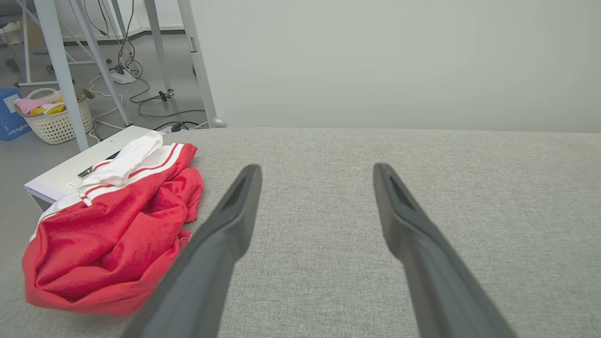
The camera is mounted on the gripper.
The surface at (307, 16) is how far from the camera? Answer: 56.5 centimeters
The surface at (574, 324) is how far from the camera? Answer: 20.3 centimeters
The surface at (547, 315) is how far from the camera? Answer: 21.0 centimeters
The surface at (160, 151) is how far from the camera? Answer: 36.0 centimeters
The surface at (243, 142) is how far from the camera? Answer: 43.6 centimeters
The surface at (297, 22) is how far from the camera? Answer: 57.6 centimeters
